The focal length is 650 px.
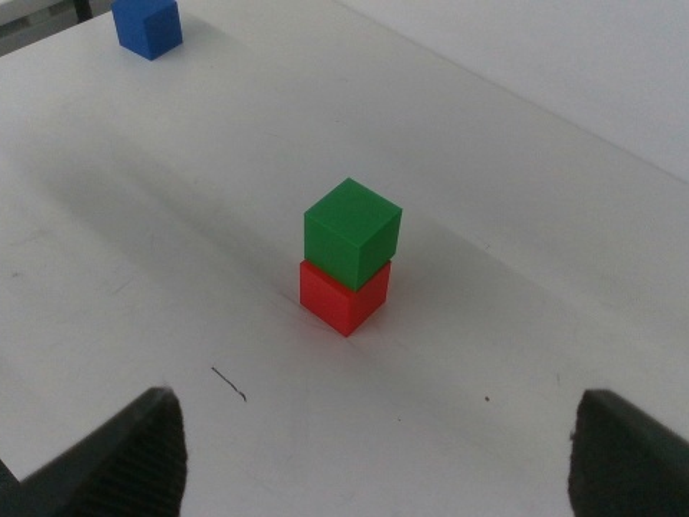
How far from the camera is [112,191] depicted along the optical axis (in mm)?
586

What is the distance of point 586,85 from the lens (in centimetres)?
67.1

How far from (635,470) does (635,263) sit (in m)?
0.522

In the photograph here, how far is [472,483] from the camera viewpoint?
0.430 m

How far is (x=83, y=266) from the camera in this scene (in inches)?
20.79

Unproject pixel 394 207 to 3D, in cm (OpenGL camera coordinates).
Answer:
(3.4, 3.5, -44.0)

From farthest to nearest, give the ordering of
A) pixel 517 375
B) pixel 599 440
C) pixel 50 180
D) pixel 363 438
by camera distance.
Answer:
pixel 50 180 → pixel 517 375 → pixel 363 438 → pixel 599 440

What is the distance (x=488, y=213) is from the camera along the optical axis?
60.3 centimetres

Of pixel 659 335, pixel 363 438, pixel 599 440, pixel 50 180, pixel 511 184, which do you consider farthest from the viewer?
pixel 511 184

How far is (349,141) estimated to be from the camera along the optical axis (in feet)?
2.155

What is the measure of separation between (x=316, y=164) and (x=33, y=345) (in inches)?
11.70

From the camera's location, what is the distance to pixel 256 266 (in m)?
0.541

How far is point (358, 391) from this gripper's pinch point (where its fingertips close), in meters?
0.356

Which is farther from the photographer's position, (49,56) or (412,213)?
(49,56)

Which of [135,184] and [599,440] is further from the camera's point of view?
[135,184]

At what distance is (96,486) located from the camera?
0.267 ft

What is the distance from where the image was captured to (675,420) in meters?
0.473

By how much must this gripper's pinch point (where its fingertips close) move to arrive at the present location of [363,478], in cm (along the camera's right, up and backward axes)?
(0.7, -11.2, -30.8)

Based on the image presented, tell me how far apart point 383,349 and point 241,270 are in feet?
0.447

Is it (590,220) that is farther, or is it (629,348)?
(590,220)

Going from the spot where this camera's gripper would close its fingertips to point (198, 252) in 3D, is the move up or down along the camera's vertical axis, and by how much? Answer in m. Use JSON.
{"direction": "up", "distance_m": 0.038}

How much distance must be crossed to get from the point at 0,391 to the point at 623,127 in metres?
0.610

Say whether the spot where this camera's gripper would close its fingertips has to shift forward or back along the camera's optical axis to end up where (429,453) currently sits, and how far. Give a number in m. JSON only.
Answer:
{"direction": "forward", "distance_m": 0.323}

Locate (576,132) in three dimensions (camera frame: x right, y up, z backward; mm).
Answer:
(245, 133, -691)

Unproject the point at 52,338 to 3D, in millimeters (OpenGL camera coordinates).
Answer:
(-217, -59, -481)

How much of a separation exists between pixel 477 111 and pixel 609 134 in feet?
0.451

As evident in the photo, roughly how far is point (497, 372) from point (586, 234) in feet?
0.600
